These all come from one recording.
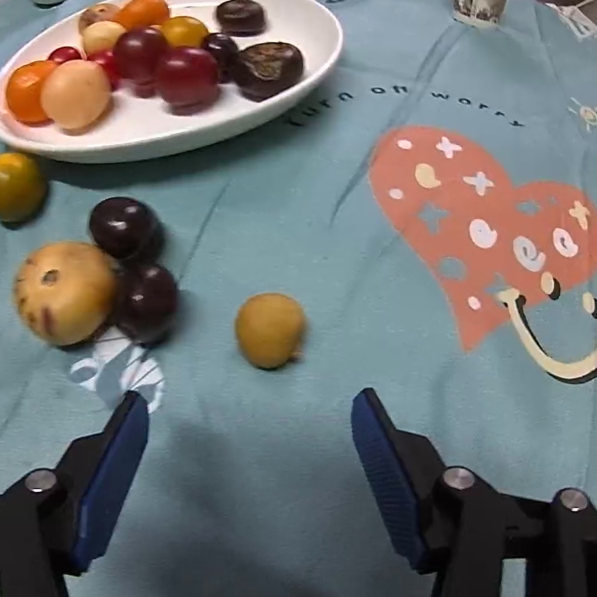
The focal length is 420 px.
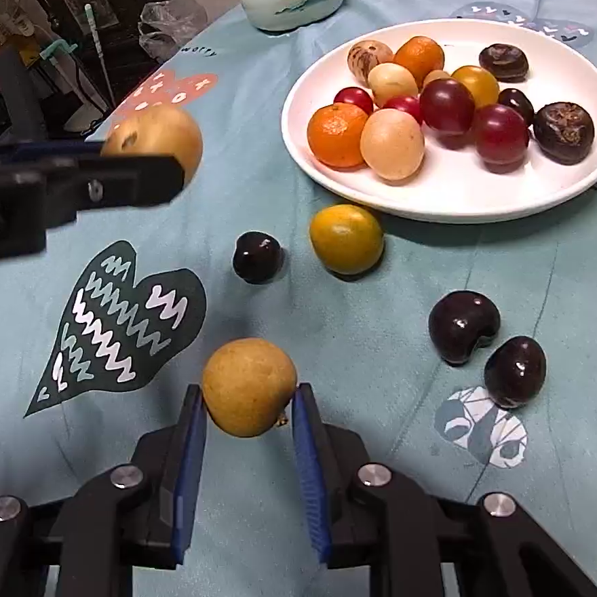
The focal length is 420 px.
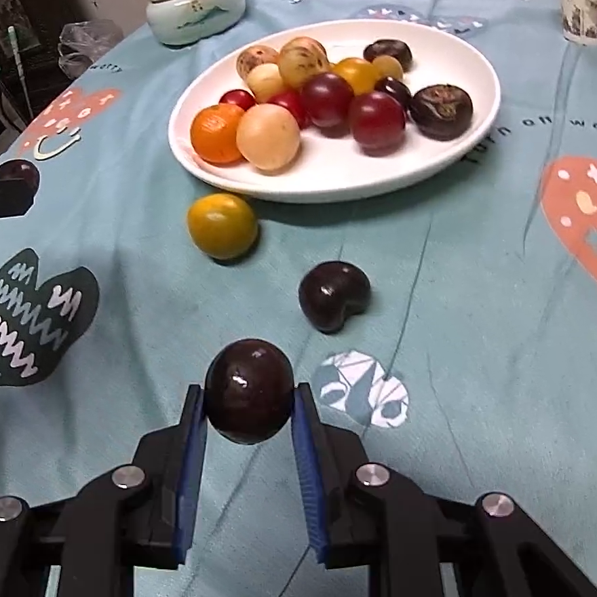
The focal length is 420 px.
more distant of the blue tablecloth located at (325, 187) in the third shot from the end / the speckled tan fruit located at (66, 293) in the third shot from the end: the blue tablecloth
